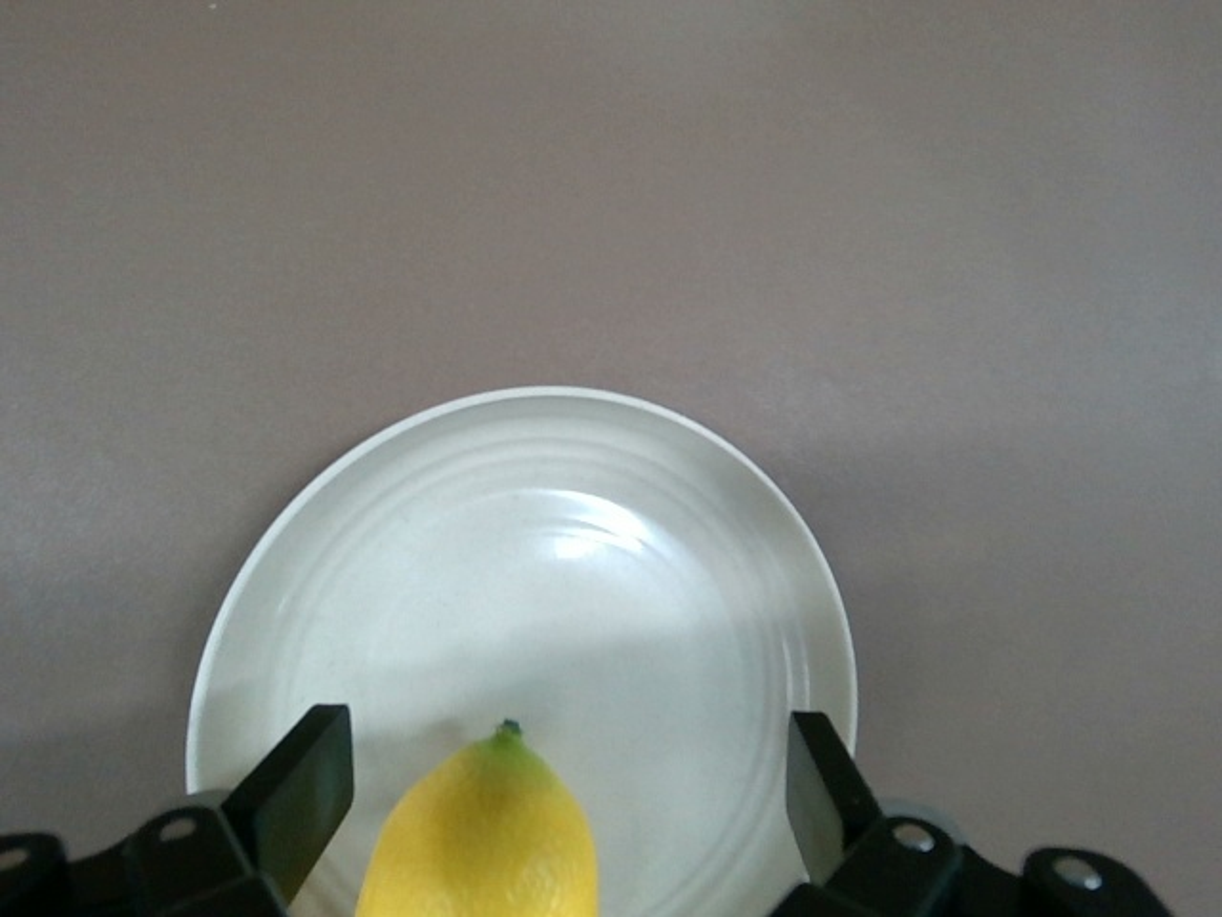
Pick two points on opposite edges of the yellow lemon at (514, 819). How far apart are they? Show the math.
Actual span ≈ 5.0 cm
Edge pixels: (388, 819), (585, 819)
Span in the image = 585 - 388 = 197 px
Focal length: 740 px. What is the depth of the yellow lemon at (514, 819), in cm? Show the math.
Distance = focal length * actual span / span in the image = 740 * 5.0 / 197 = 18.8 cm
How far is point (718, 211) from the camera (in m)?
0.268
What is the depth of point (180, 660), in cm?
20.8
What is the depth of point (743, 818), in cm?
24.3
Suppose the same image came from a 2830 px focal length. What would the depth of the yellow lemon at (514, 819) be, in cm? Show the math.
Distance = focal length * actual span / span in the image = 2830 * 5.0 / 197 = 71.8 cm
